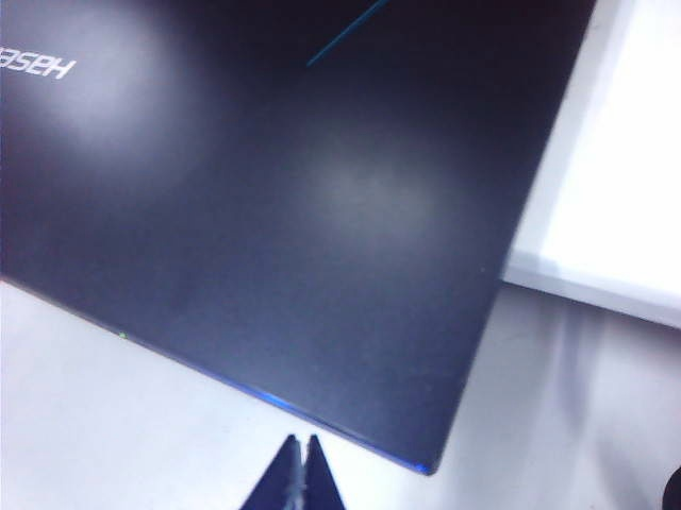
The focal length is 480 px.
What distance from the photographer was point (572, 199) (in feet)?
0.44

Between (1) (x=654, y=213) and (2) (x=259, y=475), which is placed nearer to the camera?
(1) (x=654, y=213)

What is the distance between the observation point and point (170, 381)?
182 mm

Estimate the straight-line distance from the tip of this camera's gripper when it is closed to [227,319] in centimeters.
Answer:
3.1

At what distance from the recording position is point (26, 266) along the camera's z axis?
125 millimetres

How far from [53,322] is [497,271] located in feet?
0.61

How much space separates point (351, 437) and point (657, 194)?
0.341ft

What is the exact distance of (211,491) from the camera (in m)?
0.16

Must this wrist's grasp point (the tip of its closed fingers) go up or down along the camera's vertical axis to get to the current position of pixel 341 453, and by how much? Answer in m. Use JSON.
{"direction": "down", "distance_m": 0.028}

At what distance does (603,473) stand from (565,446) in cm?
1.2

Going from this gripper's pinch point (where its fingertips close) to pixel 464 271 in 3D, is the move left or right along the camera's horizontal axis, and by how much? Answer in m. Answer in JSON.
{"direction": "right", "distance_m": 0.035}

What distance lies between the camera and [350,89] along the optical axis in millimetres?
138

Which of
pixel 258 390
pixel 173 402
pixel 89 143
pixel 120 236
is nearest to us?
pixel 258 390

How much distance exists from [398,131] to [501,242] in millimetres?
42

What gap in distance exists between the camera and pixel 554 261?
0.13 metres

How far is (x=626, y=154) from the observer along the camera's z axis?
138 millimetres

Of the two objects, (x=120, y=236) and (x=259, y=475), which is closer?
(x=120, y=236)

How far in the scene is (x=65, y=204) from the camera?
13.4 cm

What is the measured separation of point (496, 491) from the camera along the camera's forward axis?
146 mm

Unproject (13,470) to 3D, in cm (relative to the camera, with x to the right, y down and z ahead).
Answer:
(-12.0, 7.8, 17.3)

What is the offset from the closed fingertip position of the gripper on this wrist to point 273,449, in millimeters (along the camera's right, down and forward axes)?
(-15, 29, 67)

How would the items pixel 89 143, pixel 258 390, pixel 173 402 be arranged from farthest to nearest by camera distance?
pixel 173 402
pixel 89 143
pixel 258 390

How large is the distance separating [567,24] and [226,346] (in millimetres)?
129

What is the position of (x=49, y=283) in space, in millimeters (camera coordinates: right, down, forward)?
(-74, 7, 121)

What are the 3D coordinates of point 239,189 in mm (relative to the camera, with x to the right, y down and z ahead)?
(-28, -17, 126)

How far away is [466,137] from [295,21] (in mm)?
75

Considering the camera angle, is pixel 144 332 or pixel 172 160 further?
pixel 172 160
